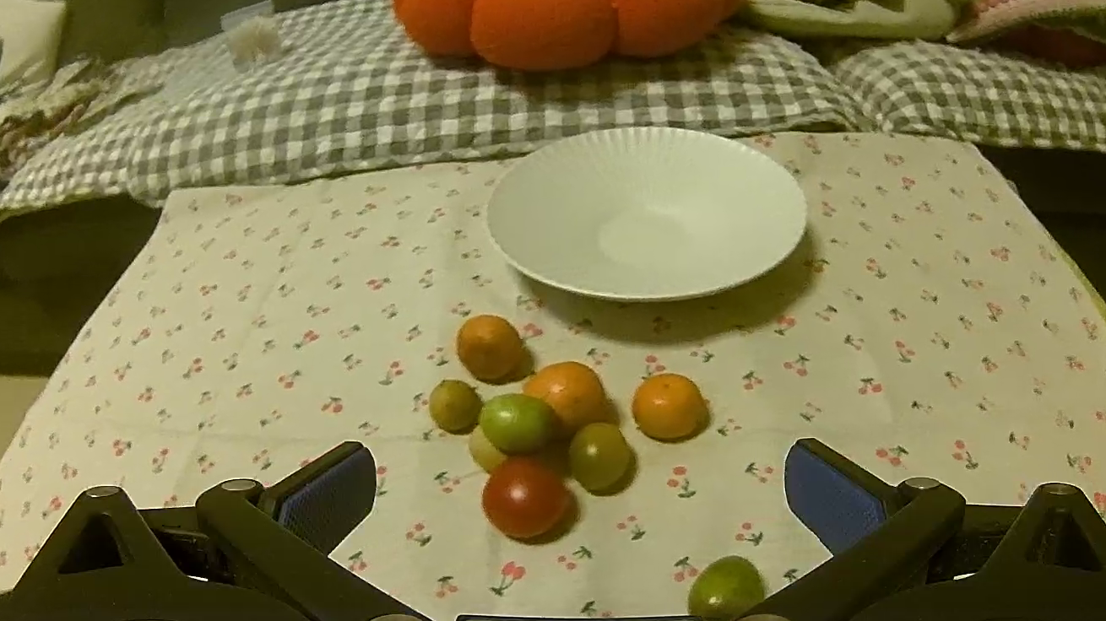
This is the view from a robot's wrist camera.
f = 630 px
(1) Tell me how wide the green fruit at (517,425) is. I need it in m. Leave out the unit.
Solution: 0.036
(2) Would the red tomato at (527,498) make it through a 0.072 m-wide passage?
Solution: Yes.
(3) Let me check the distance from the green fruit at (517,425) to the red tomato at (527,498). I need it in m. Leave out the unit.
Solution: 0.034
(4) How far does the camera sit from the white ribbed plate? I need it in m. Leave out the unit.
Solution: 0.461
